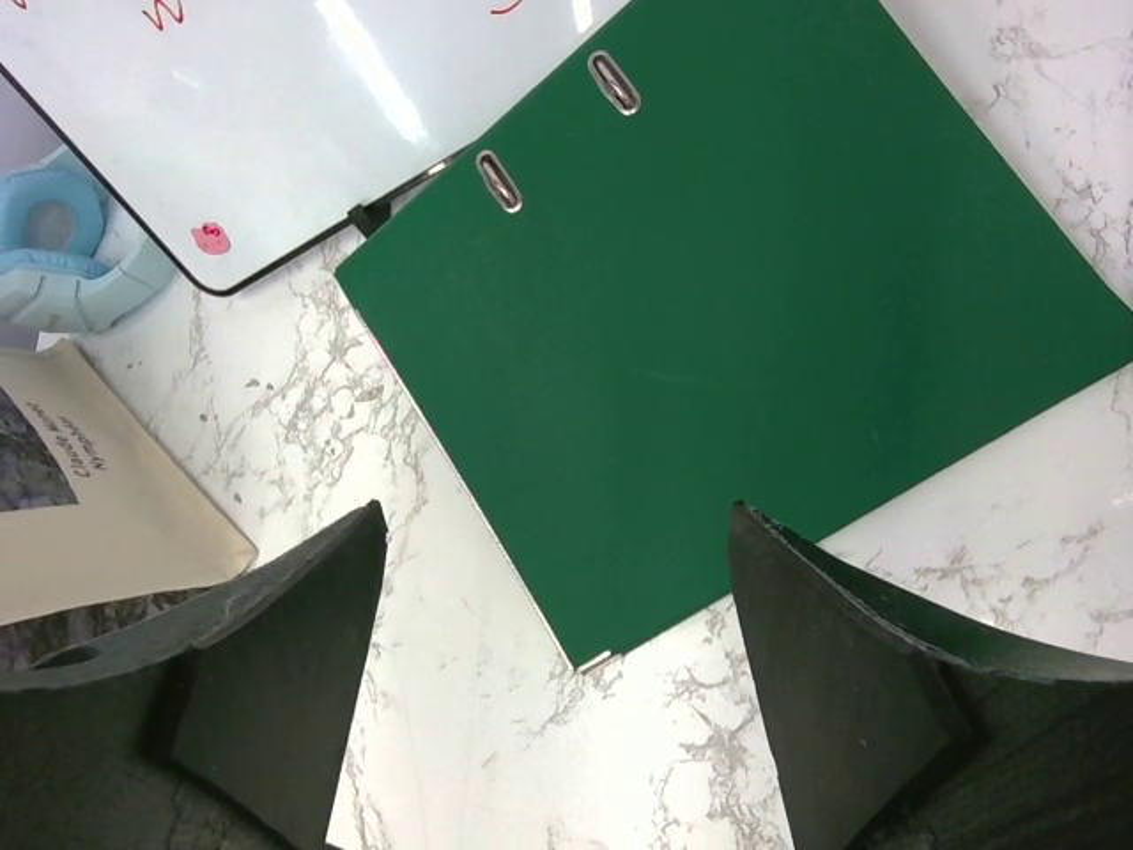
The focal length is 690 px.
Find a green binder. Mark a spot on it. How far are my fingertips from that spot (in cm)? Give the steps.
Where the fingertips would meet: pixel (554, 523), depth ≈ 14.9 cm
Green binder: pixel (772, 287), depth ≈ 34.1 cm
Ahead = object depth - fingertip depth = 34.1 - 14.9 = 19.2 cm
Right of the fingertips ≈ 10.5 cm
Down from the fingertips ≈ -8.9 cm
Total distance = √(ahead² + right² + down²) = √(19.2² + 10.5² + (-8.9)²) = 23.6 cm
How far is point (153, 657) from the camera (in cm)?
7.2
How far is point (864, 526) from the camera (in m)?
0.333
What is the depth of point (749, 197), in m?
0.342
